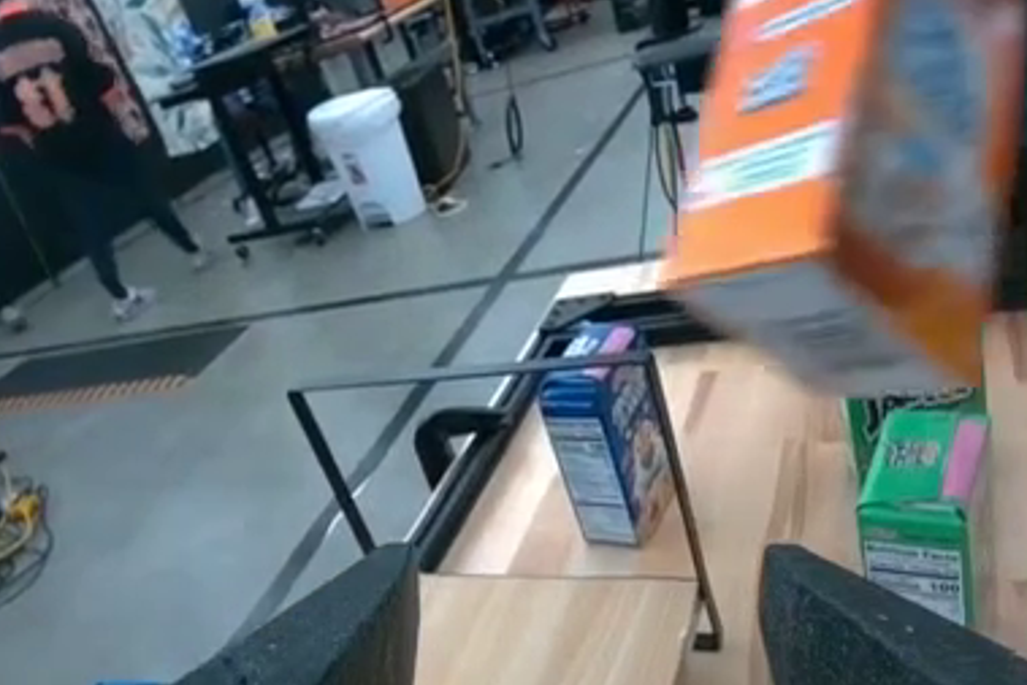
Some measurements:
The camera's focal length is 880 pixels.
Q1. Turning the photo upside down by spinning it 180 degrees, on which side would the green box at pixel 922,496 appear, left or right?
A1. left

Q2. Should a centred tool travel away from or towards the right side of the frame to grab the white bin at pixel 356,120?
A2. away from

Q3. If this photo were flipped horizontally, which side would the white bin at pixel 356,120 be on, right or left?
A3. right

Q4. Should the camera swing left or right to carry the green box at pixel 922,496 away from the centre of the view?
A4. left

